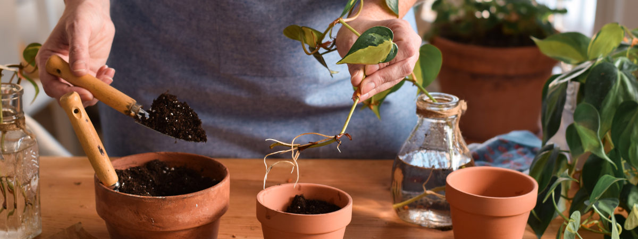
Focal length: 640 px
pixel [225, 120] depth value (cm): 96.1
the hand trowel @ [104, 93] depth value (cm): 61.4
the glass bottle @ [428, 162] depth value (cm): 69.6
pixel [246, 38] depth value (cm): 89.9
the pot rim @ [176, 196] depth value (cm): 56.2
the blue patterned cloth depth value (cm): 92.0
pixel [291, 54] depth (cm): 90.7
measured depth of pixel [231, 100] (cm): 94.7
